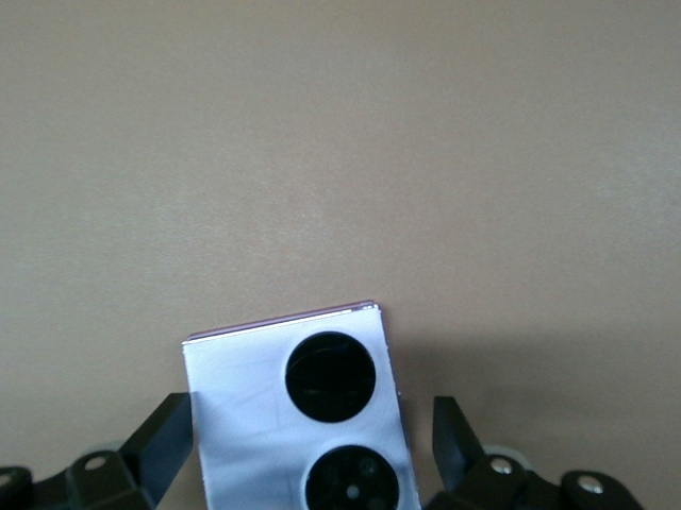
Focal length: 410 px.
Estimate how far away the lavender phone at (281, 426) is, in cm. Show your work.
Real size ~ 7.1 cm
Opposite edges: (199, 442), (397, 404)
Size in pixels = sqrt((397 - 199)**2 + (442 - 404)**2) = 202 px
Depth = focal length * real size / size in pixels = 410 * 7.1 / 202 = 14.4 cm
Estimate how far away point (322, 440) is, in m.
0.142
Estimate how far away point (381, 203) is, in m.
0.171
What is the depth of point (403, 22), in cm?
18.0
